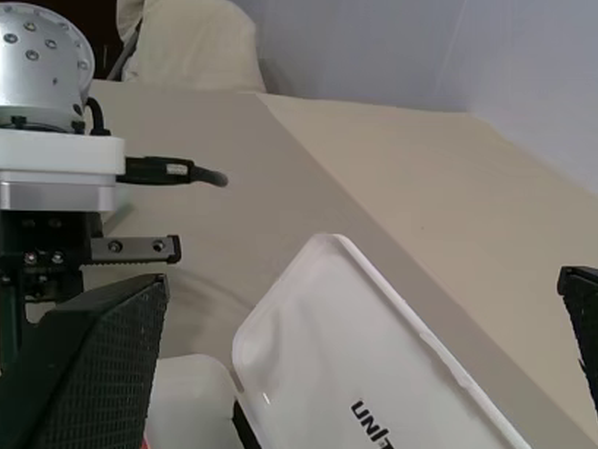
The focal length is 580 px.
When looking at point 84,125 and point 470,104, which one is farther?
point 470,104

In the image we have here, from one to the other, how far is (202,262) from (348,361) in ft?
0.626

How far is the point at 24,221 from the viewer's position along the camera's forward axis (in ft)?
0.827

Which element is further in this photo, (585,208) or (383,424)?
(585,208)

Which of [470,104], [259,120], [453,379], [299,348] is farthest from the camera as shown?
[470,104]

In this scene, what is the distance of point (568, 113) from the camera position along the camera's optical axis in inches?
34.58

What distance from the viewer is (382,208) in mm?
599

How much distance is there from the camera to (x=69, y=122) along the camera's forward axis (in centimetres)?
28.4

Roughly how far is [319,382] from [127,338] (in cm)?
19.2

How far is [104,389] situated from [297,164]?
0.578 meters

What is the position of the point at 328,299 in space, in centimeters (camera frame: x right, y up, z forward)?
(1.4, -3.6, 27.8)

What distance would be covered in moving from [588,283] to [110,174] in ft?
0.673

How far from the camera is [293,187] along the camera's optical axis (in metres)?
0.588

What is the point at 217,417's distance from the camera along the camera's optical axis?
28.7 cm

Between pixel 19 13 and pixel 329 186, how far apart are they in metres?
0.370

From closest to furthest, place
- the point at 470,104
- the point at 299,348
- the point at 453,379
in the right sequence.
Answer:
1. the point at 453,379
2. the point at 299,348
3. the point at 470,104

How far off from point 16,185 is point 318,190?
38.7 cm

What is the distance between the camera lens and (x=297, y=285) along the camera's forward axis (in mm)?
294

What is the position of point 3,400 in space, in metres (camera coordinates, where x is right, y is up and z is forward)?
(-0.032, -0.019, 0.062)

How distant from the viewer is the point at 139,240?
12.82 inches

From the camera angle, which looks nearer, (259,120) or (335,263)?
(335,263)

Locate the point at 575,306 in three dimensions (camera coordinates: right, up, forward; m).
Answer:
(0.046, -0.014, 0.094)

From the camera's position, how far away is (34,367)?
0.218 ft
